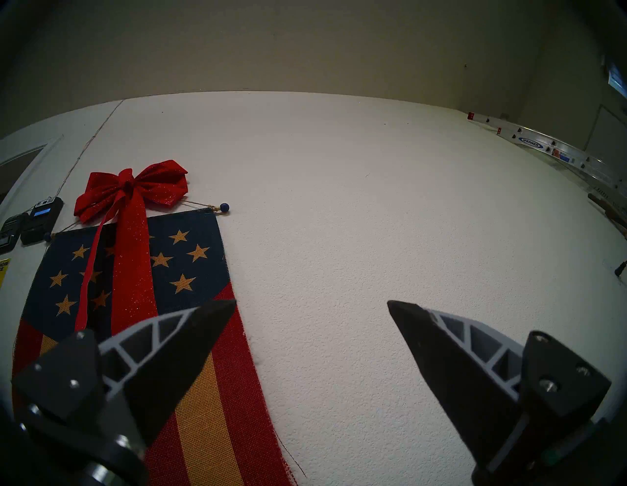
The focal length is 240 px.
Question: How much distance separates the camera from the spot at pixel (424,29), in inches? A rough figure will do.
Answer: The camera is 64 inches from the spot at pixel (424,29).

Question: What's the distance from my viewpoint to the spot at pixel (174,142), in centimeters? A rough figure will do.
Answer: 74 centimeters from the camera.

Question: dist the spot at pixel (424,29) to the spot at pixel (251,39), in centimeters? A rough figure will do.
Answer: roughly 143 centimeters

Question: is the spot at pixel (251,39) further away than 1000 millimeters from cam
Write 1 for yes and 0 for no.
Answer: 1

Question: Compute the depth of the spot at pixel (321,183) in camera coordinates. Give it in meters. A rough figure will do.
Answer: Around 0.64 meters.

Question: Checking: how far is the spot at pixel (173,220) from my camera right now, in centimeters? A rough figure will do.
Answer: Approximately 44 centimeters.

